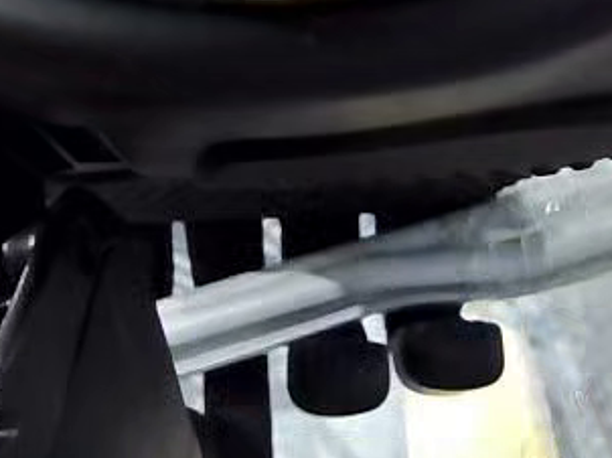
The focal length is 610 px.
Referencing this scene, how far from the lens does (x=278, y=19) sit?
0.168 feet

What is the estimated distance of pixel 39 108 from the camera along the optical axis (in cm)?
5.1

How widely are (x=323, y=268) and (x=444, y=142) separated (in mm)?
44

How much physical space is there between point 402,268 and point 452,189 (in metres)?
0.016

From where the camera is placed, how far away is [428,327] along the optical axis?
11.6cm

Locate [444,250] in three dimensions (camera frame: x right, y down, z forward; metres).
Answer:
(0.023, 0.004, 0.106)

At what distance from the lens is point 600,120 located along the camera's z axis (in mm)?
67

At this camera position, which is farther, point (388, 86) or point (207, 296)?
point (207, 296)

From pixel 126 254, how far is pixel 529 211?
68 millimetres

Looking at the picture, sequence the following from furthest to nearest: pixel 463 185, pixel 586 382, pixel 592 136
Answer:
pixel 586 382 → pixel 463 185 → pixel 592 136

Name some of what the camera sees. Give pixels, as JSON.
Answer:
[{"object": "clear handle", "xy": [604, 223]}]

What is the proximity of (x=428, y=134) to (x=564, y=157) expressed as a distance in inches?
0.69

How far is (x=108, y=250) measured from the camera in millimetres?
65

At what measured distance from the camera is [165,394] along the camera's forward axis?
7.2cm

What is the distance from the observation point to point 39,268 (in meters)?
0.053

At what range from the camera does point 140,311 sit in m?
0.068

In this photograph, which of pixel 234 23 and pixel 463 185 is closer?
pixel 234 23

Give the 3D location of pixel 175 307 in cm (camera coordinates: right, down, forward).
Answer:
(-2.3, 1.4, 10.4)
